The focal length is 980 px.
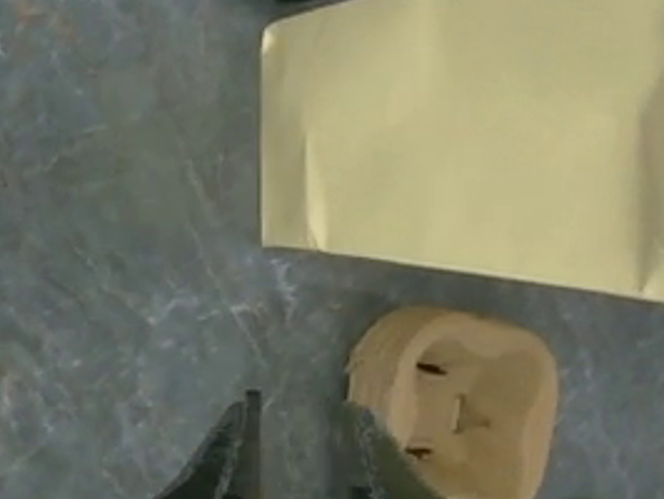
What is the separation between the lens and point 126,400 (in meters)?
0.468

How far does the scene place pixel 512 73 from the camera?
1.108ft

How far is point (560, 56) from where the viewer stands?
12.57 inches

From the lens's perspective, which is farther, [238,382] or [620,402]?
[620,402]

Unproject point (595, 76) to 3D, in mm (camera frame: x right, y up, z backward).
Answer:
(81, 54, -306)

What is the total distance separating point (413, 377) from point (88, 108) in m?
0.195

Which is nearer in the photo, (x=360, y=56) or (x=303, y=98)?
(x=360, y=56)

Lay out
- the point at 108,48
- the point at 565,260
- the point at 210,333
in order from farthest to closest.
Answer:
the point at 210,333 → the point at 108,48 → the point at 565,260

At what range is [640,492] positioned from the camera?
662 mm

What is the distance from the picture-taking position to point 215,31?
479 millimetres

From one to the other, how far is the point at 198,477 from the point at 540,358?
1.335ft

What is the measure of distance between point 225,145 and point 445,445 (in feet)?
0.642

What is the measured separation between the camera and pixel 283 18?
19.57 inches

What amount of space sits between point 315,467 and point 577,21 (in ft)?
0.981

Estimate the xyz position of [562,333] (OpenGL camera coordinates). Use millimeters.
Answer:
(144, -53, -613)

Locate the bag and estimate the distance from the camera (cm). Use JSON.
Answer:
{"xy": [642, 113], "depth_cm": 28.9}

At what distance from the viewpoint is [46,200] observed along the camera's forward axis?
0.442 meters

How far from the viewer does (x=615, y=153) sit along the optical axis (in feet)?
0.979
